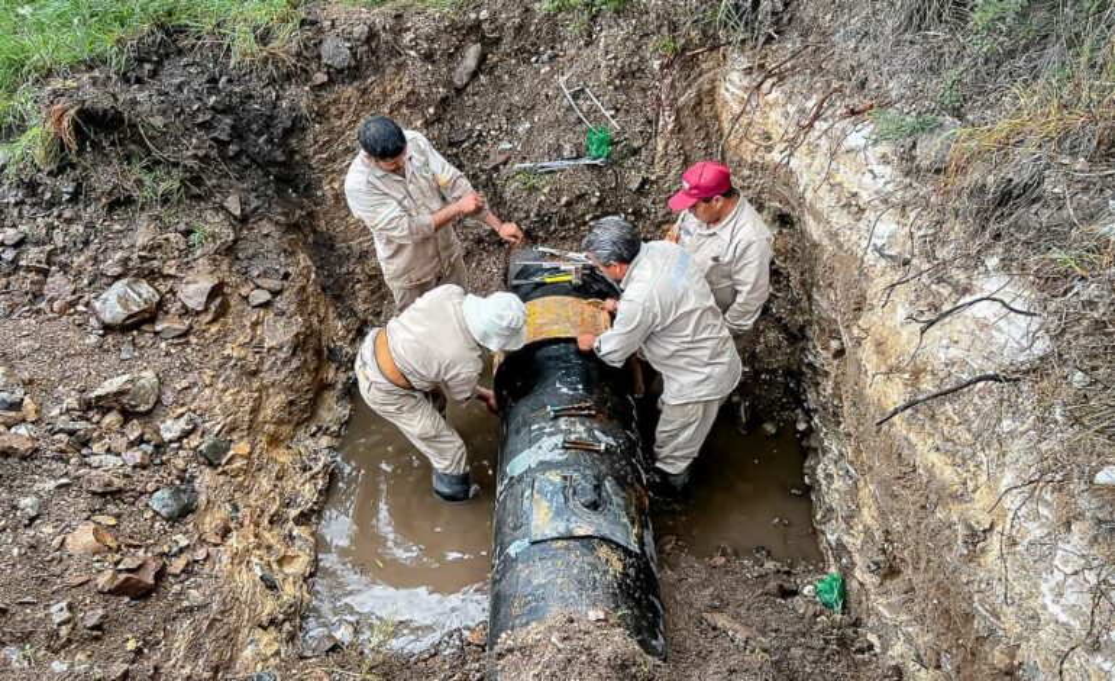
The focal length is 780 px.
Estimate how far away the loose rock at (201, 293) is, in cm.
465.2
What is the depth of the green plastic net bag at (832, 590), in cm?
390.3
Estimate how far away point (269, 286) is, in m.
4.89
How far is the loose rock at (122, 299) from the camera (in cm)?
448.8
